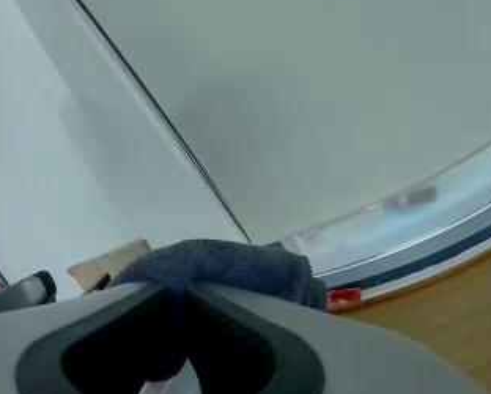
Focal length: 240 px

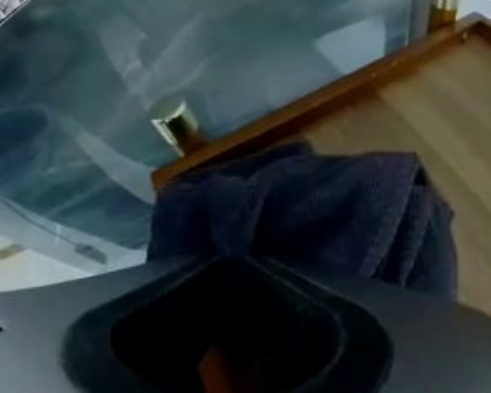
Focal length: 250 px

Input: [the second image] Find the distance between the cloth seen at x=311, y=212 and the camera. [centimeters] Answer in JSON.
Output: {"value_cm": 10.6}
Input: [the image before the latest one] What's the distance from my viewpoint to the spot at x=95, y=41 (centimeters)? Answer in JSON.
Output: {"value_cm": 51.1}
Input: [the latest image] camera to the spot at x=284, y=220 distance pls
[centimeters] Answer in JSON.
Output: {"value_cm": 10.8}
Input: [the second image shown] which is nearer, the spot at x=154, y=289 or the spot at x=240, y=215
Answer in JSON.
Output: {"value": "spot at x=154, y=289"}
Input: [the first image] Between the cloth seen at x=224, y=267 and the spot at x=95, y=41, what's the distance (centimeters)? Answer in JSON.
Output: {"value_cm": 75.5}
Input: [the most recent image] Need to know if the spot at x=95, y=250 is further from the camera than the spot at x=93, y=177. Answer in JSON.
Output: {"value": true}
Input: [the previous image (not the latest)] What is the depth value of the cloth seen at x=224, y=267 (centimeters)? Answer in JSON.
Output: {"value_cm": 11.0}
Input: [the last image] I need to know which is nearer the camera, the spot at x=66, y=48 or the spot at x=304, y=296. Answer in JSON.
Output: {"value": "spot at x=304, y=296"}
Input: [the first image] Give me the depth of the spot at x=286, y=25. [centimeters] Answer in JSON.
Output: {"value_cm": 43.9}
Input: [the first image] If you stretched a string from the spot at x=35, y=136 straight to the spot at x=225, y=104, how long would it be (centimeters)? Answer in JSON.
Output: {"value_cm": 56.7}
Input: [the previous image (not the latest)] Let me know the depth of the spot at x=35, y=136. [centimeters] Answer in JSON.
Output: {"value_cm": 50.0}
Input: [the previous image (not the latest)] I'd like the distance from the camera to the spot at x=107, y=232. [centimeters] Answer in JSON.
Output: {"value_cm": 58.8}
